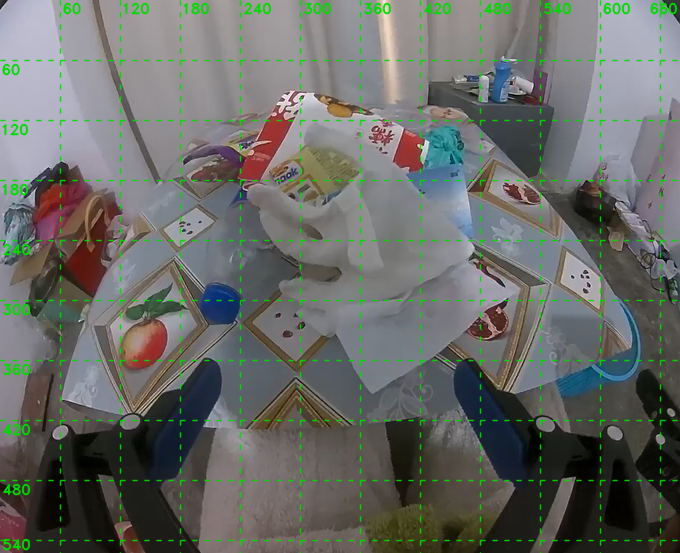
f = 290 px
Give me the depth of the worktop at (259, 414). I'd say 181 millimetres.
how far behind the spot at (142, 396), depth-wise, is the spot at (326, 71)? Around 808 millimetres deeper.
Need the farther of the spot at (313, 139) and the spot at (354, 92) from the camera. I'd go with the spot at (354, 92).
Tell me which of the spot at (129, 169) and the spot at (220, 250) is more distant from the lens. The spot at (129, 169) is deeper.
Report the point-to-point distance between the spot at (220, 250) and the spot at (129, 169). That's roughly 1166 millimetres.
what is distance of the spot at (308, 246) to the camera That's 209 millimetres.
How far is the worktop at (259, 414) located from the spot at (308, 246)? I'd say 125 millimetres.
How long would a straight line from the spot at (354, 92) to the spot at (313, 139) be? 1092 millimetres or so.
